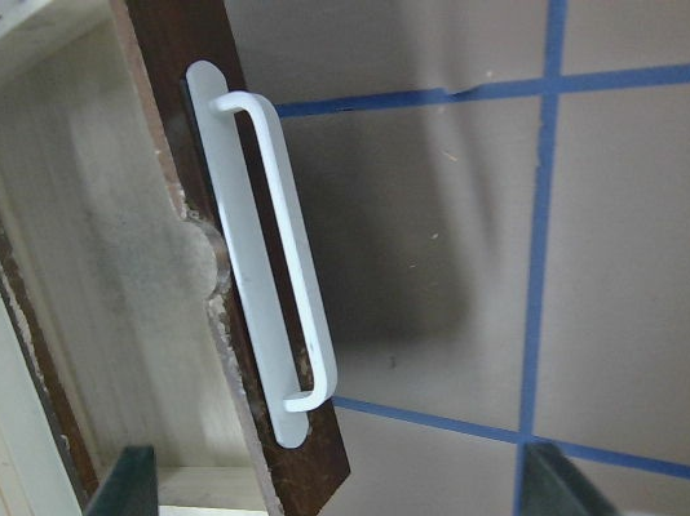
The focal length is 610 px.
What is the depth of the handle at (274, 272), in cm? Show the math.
Real span ≈ 15.8 cm
Edge pixels: (231, 93), (308, 410)
Apparent span = √((308 − 231)² + (410 − 93)²) = 326 px
Distance = focal length × real span ÷ apparent span = 610 × 15.8 ÷ 326 = 29.6 cm
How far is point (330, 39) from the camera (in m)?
0.413
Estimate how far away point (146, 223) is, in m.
0.386
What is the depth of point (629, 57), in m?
0.325
